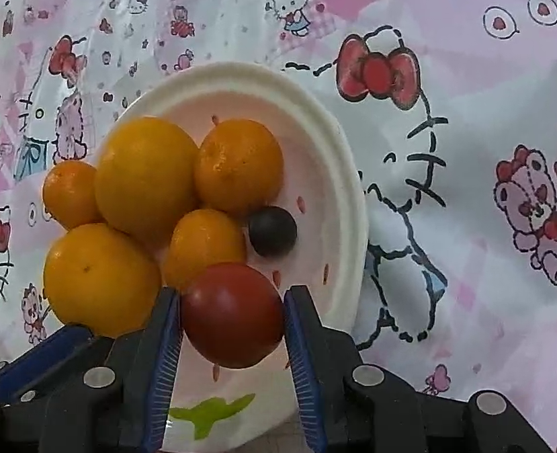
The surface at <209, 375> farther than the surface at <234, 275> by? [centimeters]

7.8 cm

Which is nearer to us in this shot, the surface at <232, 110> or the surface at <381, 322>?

the surface at <381, 322>

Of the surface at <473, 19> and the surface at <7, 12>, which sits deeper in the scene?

the surface at <7, 12>

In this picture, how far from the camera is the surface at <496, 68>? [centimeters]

13.5 cm

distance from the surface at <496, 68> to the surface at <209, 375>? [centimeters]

18.8 cm

